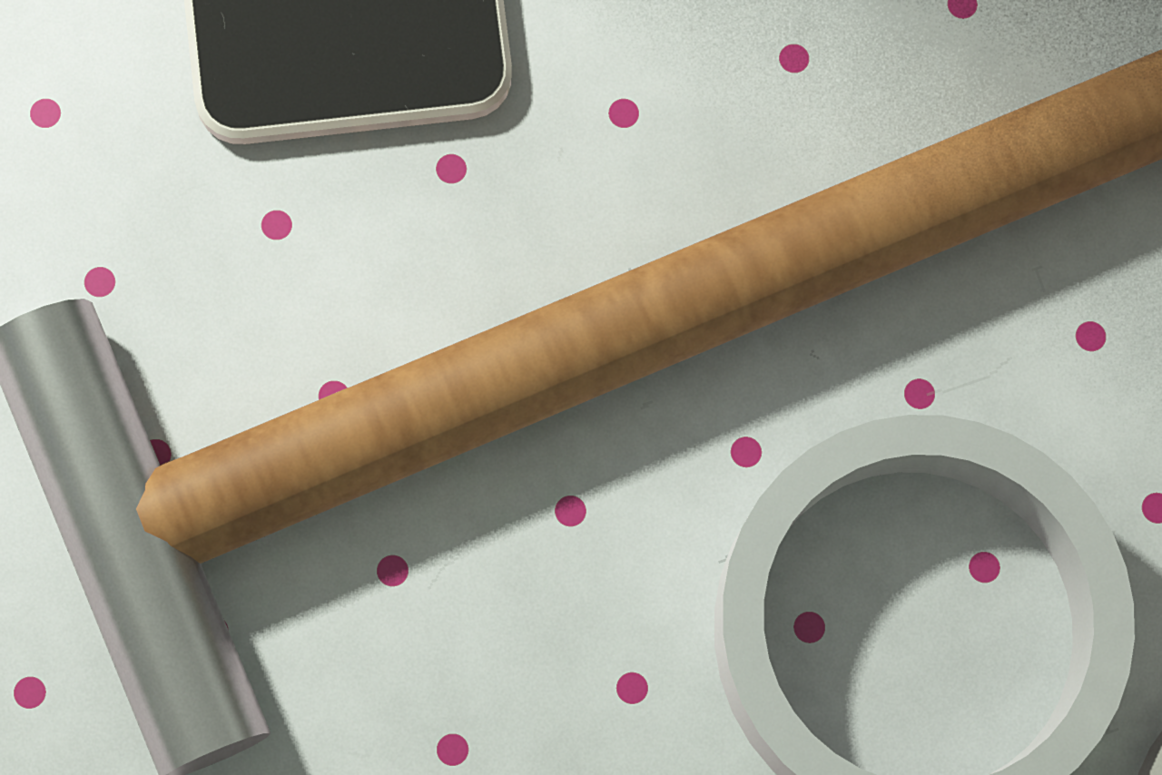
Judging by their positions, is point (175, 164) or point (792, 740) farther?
point (175, 164)

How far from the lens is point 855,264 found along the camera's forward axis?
68.2 cm

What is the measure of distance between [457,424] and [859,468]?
93 millimetres

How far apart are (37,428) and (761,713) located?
0.178m

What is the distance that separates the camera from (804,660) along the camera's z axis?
68.5cm

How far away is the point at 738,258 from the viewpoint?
67.8cm

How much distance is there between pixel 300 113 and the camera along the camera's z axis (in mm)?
699

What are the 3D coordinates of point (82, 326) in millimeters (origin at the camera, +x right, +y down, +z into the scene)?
(-115, -14, 672)

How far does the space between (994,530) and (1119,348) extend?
0.180 ft

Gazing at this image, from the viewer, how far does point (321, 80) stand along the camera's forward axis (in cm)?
70.0

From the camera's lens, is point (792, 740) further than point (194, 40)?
No

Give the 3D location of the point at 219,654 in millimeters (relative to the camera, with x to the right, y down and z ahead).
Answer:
(-82, 61, 658)

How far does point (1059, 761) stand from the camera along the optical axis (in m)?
0.658

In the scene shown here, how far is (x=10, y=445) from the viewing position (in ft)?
2.258

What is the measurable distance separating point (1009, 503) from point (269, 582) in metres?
0.177

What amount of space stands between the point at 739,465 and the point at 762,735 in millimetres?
70

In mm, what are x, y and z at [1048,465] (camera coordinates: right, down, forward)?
(108, 18, 672)

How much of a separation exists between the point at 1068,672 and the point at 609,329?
136 mm

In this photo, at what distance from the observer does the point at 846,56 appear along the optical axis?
0.715 meters

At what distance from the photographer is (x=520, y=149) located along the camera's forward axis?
2.321 ft
